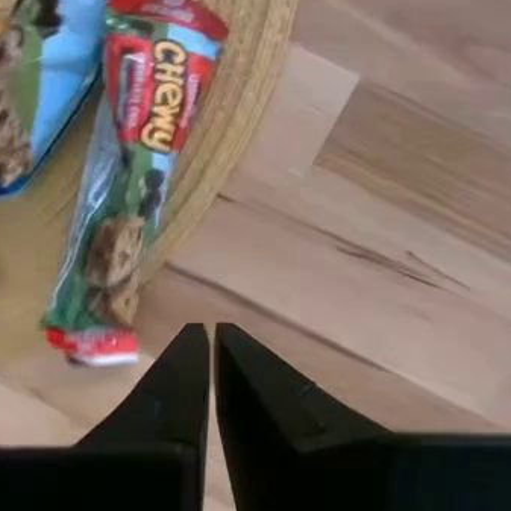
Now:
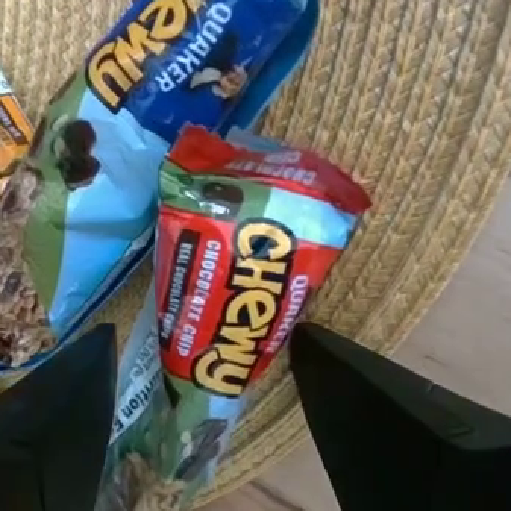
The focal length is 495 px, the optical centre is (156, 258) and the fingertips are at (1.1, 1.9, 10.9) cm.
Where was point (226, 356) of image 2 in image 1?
[158, 124]
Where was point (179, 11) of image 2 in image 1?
out of view
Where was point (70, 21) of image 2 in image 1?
out of view
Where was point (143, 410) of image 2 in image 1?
[106, 192]
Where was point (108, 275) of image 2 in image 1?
[70, 104]
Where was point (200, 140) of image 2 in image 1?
out of view
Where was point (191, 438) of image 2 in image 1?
[145, 183]
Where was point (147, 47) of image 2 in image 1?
out of view
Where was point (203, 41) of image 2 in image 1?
out of view
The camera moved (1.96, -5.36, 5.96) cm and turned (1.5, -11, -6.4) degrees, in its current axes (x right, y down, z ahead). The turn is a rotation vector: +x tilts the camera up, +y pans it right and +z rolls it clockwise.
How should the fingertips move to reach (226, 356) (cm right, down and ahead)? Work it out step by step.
In image 1: (158, 124)
Lens distortion: small
Without the rotation = (158, 124) rotated by (-1.5, 11, 6.4) degrees = (268, 141)
Shift in y = 141 - 356 = -215 px
Pixels from centre = 141 - 258 = -117 px
Depth = (focal length · move down - pixels from centre · move ahead) / shift = (495 · (-5.36) - (-117) · 5.96) / (-215) = (-2653.2 - (-697.32)) / (-215) = -1955.88 / (-215) = 9.1 cm
Right of the camera = (x - centre x) · depth / focal length = (226 - 156) · 9.1 / 495 = 1.3 cm
Down from the camera = (y - centre y) · depth / focal length = (356 - 258) · 9.1 / 495 = 1.8 cm
Offset = (right, down, depth) - fingertips = (1.3, 1.8, 9.1) - (1.1, 1.9, 10.9) = (0.2, -0.1, -1.8) cm
Between the fingers? yes
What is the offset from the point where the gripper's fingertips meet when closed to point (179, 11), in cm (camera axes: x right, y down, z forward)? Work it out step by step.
In image 1: out of view, so can't triangulate
Depth ≈ 9.0 cm
Right of the camera = (x - centre x) · depth / focal length = (179 - 156) · 9.0 / 495 = 0.4 cm
Down from the camera = (y - centre y) · depth / focal length = (11 - 258) · 9.0 / 495 = -4.5 cm
Offset = (right, down, depth) - fingertips = (0.4, -4.5, 9.0) - (1.1, 1.9, 10.9) = (-0.7, -6.4, -1.9) cm
Between the fingers? no
